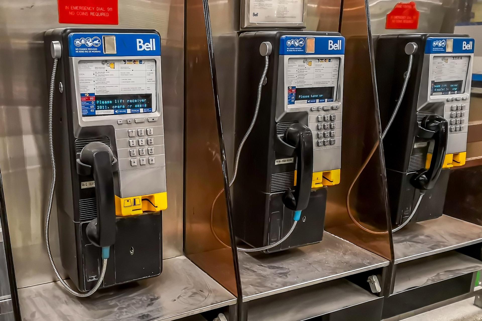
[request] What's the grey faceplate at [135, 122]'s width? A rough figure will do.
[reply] Roughly 0.2 m.
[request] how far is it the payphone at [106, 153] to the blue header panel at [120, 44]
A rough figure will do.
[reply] Roughly 0.2 m.
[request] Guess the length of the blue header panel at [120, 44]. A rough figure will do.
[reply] Roughly 0.2 m.
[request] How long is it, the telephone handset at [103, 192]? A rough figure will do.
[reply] Roughly 0.2 m.
